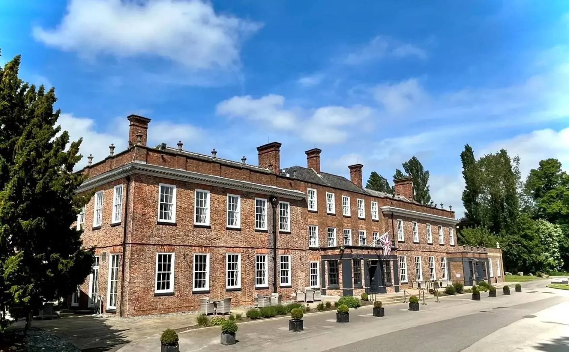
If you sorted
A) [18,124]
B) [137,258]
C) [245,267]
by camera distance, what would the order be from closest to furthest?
[18,124]
[137,258]
[245,267]

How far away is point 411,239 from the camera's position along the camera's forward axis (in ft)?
128

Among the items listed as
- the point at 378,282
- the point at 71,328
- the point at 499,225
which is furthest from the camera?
the point at 499,225

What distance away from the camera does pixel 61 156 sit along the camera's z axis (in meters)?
11.9

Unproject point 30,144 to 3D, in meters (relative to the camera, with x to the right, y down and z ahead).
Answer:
(-7.07, -0.87, 11.12)

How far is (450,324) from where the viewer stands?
1720 centimetres

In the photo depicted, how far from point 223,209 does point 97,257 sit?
23.7ft

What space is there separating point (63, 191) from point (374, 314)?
1513cm

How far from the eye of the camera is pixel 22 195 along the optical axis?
35.9 feet

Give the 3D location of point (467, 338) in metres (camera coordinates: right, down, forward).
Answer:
(6.40, 5.68, 13.95)

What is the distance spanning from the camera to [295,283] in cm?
2717

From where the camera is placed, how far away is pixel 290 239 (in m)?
27.5

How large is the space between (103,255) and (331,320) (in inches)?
480

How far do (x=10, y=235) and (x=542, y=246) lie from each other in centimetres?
6446

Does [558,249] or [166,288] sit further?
[558,249]

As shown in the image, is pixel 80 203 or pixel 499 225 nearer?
pixel 80 203

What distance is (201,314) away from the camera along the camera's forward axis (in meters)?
19.5

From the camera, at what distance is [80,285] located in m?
22.9

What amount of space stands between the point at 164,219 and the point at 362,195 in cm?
1965

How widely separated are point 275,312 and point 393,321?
5.62 metres

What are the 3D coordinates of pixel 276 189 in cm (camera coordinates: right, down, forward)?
(-53, 89, 2666)

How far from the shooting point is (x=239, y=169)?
2480 centimetres
